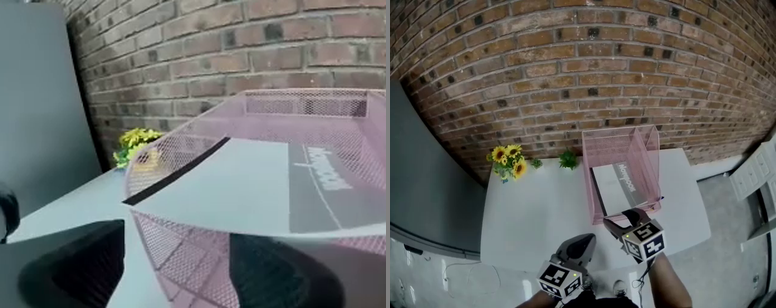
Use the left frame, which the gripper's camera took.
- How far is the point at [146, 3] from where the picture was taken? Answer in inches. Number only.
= 17.9
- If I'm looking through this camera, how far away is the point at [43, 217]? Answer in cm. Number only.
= 49.1
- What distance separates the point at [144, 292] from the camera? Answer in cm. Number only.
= 30.3
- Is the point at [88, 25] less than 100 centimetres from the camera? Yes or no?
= yes
